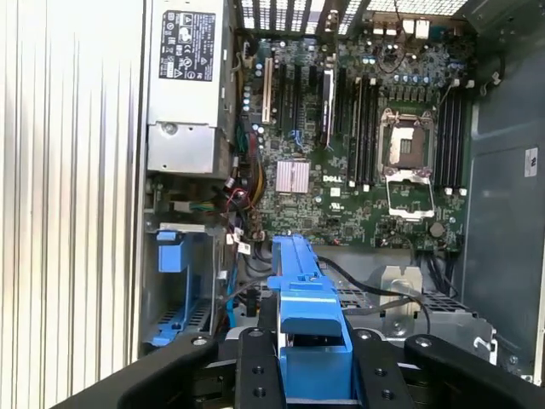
Operator: I'd like the distance from the camera to the point at (532, 204).
Robot: about 34.7 centimeters
Operator: camera to the point at (347, 147) distance pls
Robot: about 46.2 centimeters
Operator: How far from the point at (351, 60) is the point at (272, 336)?
Robot: about 44.2 centimeters
